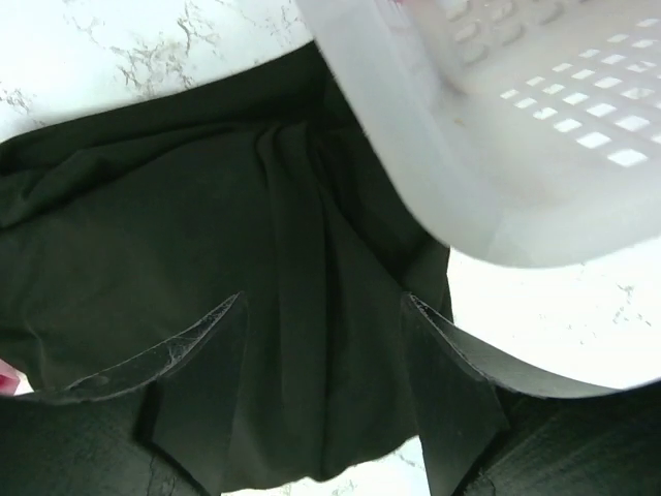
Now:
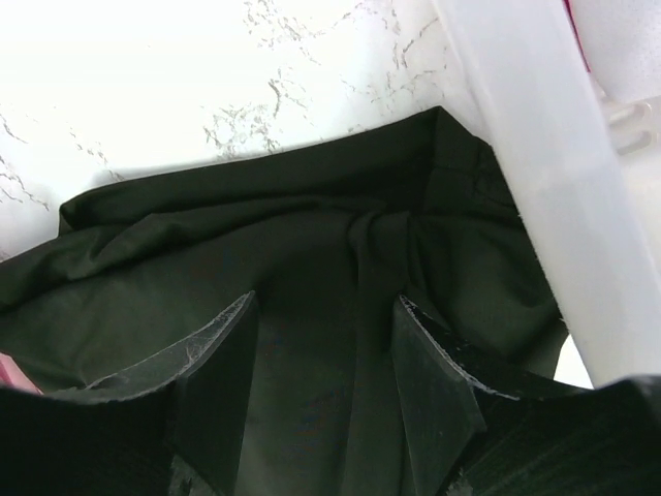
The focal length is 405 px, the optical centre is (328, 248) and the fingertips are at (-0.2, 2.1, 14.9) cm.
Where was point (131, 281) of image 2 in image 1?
[67, 217]
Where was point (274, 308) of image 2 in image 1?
[201, 218]
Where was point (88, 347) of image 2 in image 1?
[30, 293]
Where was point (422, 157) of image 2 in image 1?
[318, 80]
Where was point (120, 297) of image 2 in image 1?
[57, 234]
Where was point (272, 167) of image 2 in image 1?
[189, 102]
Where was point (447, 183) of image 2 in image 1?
[339, 96]
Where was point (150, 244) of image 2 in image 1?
[80, 179]
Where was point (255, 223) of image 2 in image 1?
[178, 148]
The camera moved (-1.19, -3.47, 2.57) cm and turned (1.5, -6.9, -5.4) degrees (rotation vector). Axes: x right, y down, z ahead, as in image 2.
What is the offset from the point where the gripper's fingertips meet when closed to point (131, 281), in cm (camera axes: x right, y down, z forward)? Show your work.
In image 1: (67, 217)
Lens distortion: small
Corrected for the turn = (67, 217) rotated by (-1.5, 6.9, 5.4) degrees = (135, 209)
Shift in y = 209 - 281 = -72 px
Pixels from centre = 209 - 248 = -39 px
Depth = (focal length · move down - pixels from centre · move ahead) / shift = (405 · (-3.47) - (-39) · 2.57) / (-72) = (-1405.35 - (-100.23)) / (-72) = -1305.12 / (-72) = 18.1 cm
Right of the camera = (x - centre x) · depth / focal length = (131 - 328) · 18.1 / 405 = -8.8 cm
Down from the camera = (y - centre y) · depth / focal length = (281 - 248) · 18.1 / 405 = 1.5 cm
Offset = (right, down, depth) - fingertips = (-8.8, 1.5, 18.1) - (-0.2, 2.1, 14.9) = (-8.6, -0.6, 3.2) cm
Would closing now pinch that exact spot? no
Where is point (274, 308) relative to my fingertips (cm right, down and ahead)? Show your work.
In image 1: (201, 218)
Lens distortion: small
Corrected for the turn = (201, 218) rotated by (-1.5, 6.9, 5.4) degrees = (256, 220)
Shift in y = 220 - 308 = -88 px
Pixels from centre = 220 - 248 = -28 px
Depth = (focal length · move down - pixels from centre · move ahead) / shift = (405 · (-3.47) - (-28) · 2.57) / (-88) = (-1405.35 - (-71.96)) / (-88) = -1333.39 / (-88) = 15.2 cm
Right of the camera = (x - centre x) · depth / focal length = (274 - 328) · 15.2 / 405 = -2.0 cm
Down from the camera = (y - centre y) · depth / focal length = (308 - 248) · 15.2 / 405 = 2.3 cm
Offset = (right, down, depth) - fingertips = (-2.0, 2.3, 15.2) - (-0.2, 2.1, 14.9) = (-1.8, 0.2, 0.3) cm
Would closing now pinch that exact spot? yes
